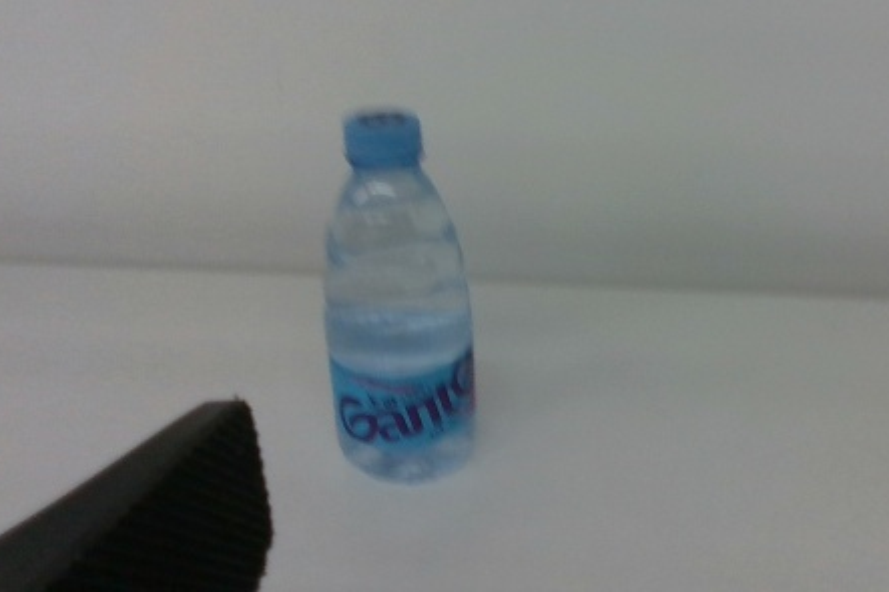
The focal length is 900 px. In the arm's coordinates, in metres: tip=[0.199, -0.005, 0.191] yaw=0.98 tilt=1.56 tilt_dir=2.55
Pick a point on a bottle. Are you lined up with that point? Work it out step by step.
Bottle: pixel (398, 300)
Where the gripper would land if lowered vertically: below the image
Offset right in the image ≈ -0.080 m
Offset up in the image ≈ 0.254 m
Image right, in the arm's axes = (cos(yaw), sin(yaw)) = (cos(0.98), sin(0.98)) = (0.557, 0.830)
Image up, in the arm's axes = (-sin(yaw), cos(yaw)) = (-0.830, 0.557)
Move = offset right × image right + offset up × image up = -0.080 × (0.557, 0.830) + 0.254 × (-0.830, 0.557) = (-0.255, 0.075) m
Target = tip + move = (0.199, -0.005) + (-0.255, 0.075) = (-0.056, 0.070) m
Length of the move = √((-0.255)² + 0.075²) = 0.266 m
Lined up (within 0.02 m)? 0.266 ≥ 0.02, so no
